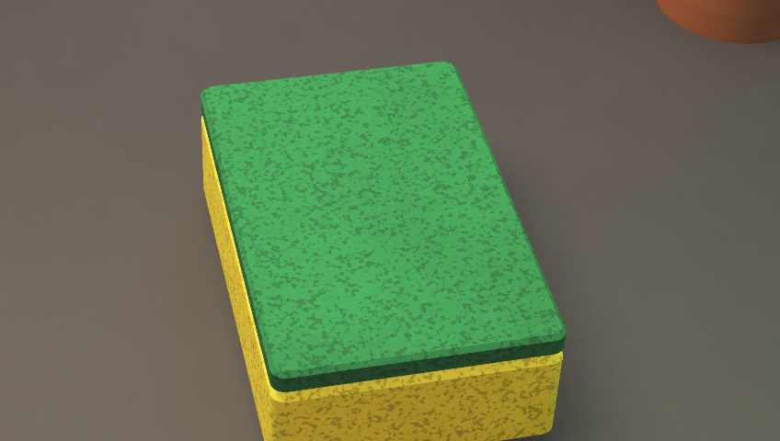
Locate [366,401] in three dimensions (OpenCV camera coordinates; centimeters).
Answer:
(-0.5, 3.7, 38.0)

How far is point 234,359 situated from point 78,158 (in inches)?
3.14

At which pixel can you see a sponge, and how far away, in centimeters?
(377, 260), 39.5 centimeters

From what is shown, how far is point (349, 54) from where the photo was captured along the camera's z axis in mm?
500

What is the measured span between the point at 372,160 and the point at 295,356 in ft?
0.207

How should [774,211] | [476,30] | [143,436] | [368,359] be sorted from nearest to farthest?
[368,359] → [143,436] → [774,211] → [476,30]

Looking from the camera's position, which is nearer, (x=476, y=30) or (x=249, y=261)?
(x=249, y=261)

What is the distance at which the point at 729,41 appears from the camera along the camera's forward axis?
0.511 meters

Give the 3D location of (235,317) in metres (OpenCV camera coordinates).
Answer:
(-0.035, 0.022, 0.421)

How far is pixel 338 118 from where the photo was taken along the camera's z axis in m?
0.430

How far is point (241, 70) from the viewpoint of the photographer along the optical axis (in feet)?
1.618

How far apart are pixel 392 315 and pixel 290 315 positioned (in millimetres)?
21

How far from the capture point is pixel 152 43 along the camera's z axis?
500 millimetres

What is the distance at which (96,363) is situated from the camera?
41.3 centimetres

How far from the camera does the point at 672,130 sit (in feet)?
1.581

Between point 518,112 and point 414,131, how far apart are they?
0.064 metres

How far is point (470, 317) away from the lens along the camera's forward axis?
38.3 centimetres

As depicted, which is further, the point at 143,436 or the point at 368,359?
the point at 143,436
